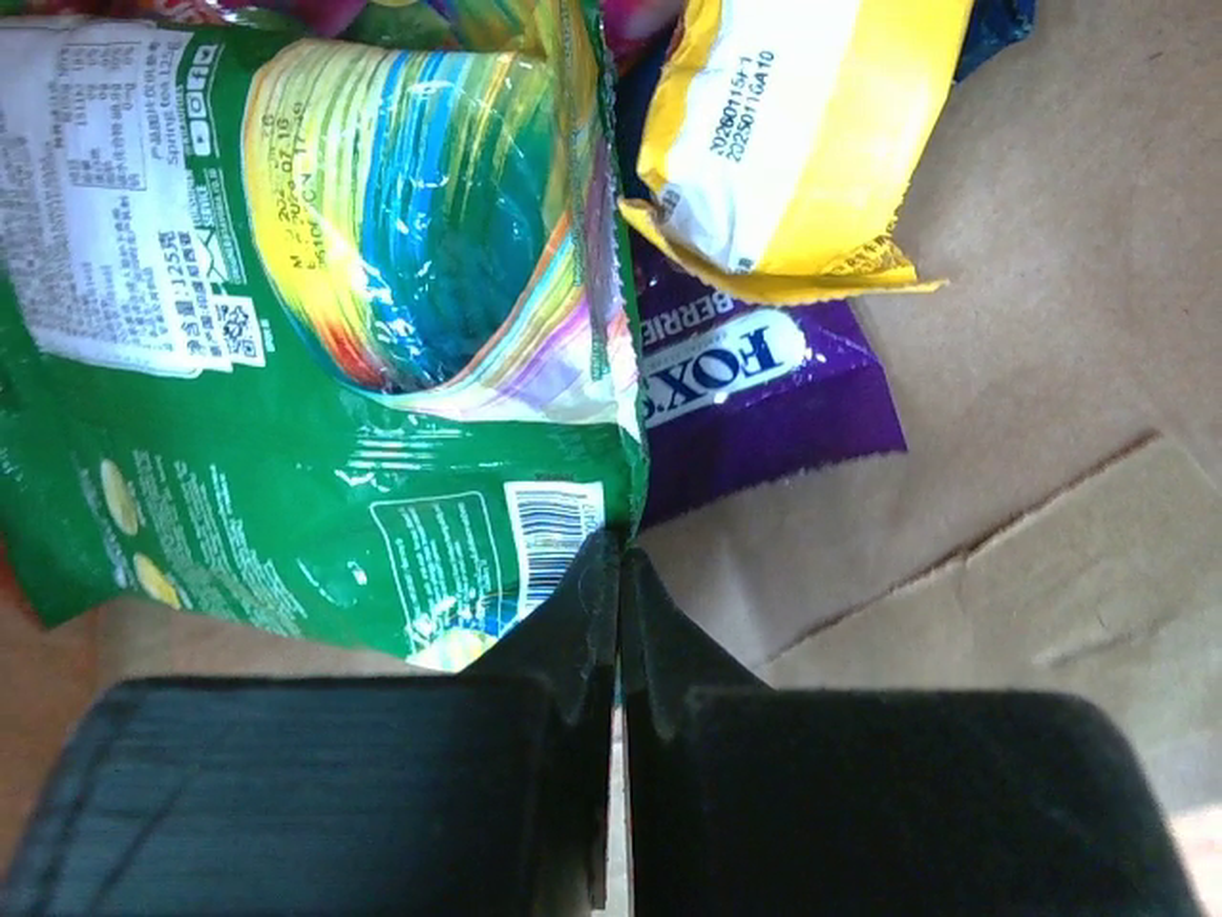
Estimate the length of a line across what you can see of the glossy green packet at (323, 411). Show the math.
True size ≈ 11.4 cm
Edges: (323, 41), (323, 639)
Apparent size = 639 − 41 = 598 px
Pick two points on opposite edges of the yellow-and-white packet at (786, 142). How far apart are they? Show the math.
True size ≈ 4.1 cm
Edges: (643, 126), (920, 158)
Apparent size = √((920 − 643)² + (158 − 126)²) = 279 px
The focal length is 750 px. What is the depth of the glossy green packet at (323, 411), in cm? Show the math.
Distance = focal length × true size / apparent size = 750 × 11.4 / 598 = 14.3 cm
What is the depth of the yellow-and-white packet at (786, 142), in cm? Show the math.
Distance = focal length × true size / apparent size = 750 × 4.1 / 279 = 11.0 cm
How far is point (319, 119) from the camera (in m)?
0.12
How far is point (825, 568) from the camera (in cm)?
15.2
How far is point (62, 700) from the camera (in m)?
0.17
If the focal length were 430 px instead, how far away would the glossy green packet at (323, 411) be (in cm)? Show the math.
Distance = focal length × true size / apparent size = 430 × 11.4 / 598 = 8.2 cm
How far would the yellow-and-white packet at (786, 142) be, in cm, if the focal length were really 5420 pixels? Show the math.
Distance = focal length × true size / apparent size = 5420 × 4.1 / 279 = 79.6 cm
